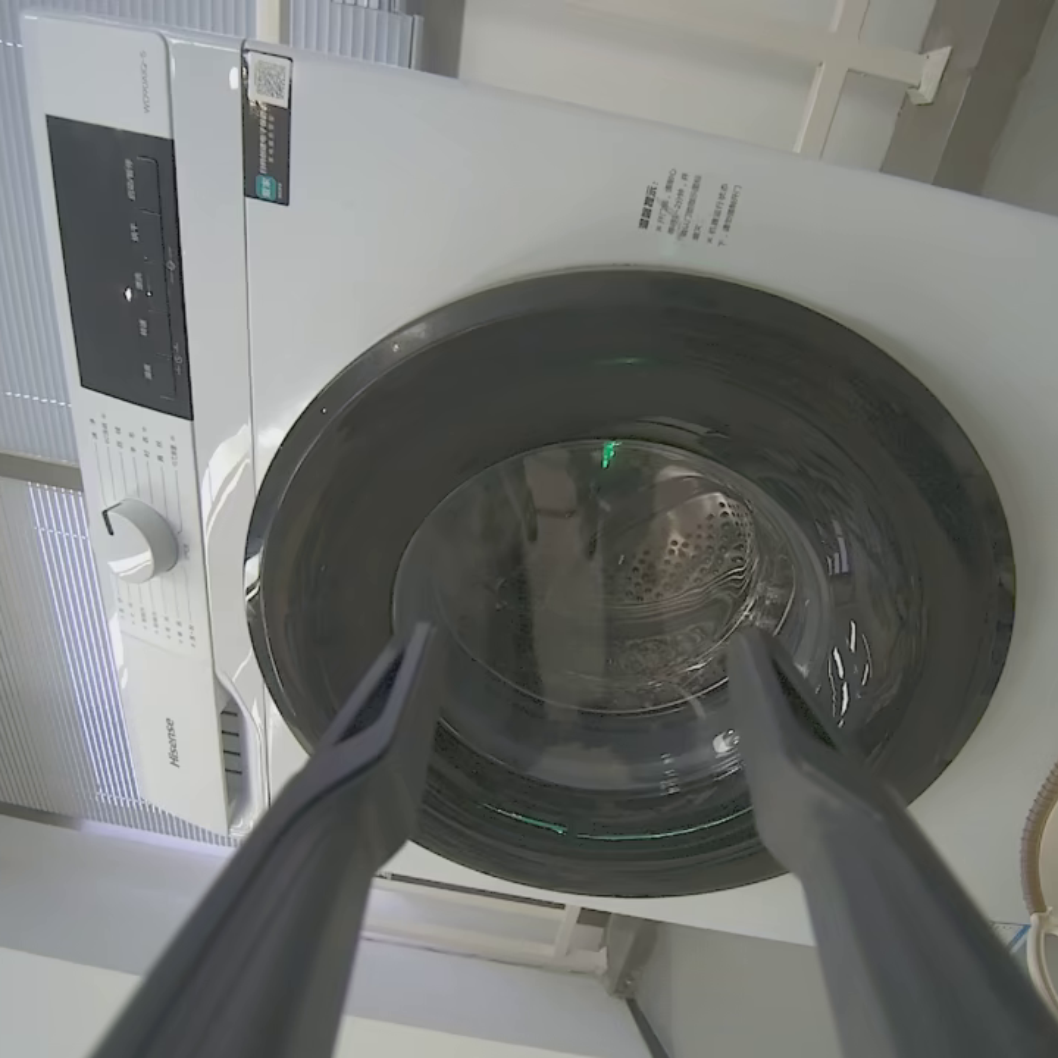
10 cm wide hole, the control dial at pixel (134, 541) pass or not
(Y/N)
Y.
